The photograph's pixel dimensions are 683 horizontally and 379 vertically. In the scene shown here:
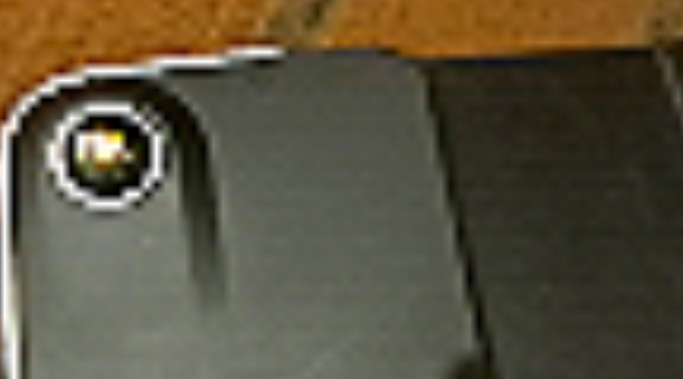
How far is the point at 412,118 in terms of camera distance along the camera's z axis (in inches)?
19.15

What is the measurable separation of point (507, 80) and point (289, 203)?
0.173 metres

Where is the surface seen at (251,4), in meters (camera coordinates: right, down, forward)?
(-0.079, -0.164, 0.795)

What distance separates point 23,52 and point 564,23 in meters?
0.489

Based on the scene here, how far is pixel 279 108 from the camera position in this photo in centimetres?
48.4

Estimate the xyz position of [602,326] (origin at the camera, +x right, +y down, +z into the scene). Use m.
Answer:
(0.151, 0.079, 0.482)

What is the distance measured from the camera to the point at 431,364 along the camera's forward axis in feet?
1.418

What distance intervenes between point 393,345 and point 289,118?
0.455ft

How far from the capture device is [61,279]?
1.439ft

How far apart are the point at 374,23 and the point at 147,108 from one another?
38.0 centimetres

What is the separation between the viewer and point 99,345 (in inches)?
16.93

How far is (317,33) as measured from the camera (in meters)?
0.795

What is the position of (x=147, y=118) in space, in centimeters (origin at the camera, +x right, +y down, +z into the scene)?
(-10.0, -3.6, 46.5)

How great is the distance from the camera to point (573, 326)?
0.483 metres

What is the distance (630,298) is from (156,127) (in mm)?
282

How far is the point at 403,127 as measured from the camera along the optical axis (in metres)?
0.484

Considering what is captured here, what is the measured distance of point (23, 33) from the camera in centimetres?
76.2

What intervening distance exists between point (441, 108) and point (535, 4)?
0.353m
